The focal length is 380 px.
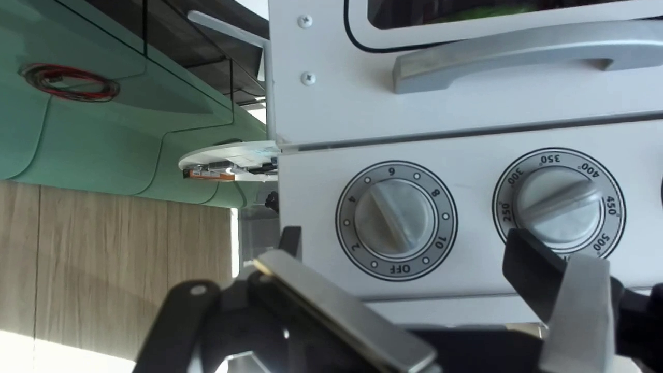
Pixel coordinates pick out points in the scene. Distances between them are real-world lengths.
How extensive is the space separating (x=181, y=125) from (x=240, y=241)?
1454mm

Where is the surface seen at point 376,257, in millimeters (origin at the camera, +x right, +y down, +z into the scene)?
(21, 34, 185)

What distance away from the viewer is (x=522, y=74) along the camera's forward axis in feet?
0.615

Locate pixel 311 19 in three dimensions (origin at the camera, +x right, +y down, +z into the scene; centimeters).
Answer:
(-1.2, -9.1, 20.4)

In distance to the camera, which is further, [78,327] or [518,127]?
[78,327]

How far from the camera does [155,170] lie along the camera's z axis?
2331mm

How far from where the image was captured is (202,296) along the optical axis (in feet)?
0.332

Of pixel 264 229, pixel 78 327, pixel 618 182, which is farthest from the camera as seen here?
pixel 264 229

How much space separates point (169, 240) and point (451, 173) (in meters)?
2.805

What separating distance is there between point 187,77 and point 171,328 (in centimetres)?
195.7

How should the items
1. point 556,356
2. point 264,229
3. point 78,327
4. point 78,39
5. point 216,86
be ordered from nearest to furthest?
1. point 556,356
2. point 78,39
3. point 78,327
4. point 216,86
5. point 264,229

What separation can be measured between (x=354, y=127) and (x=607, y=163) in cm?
12.0

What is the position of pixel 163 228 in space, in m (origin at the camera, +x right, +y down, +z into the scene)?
(-1.181, 0.280, 2.647)

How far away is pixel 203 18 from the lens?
6.291ft

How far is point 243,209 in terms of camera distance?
339.8 centimetres

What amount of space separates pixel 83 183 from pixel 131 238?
561 mm

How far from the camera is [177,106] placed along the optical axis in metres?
1.960

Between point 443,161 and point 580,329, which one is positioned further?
point 443,161

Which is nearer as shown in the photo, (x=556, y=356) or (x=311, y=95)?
(x=556, y=356)

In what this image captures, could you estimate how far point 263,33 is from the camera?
2.114 meters

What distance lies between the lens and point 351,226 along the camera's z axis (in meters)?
0.189

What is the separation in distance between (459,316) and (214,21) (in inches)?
82.82

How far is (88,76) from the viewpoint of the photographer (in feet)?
5.143
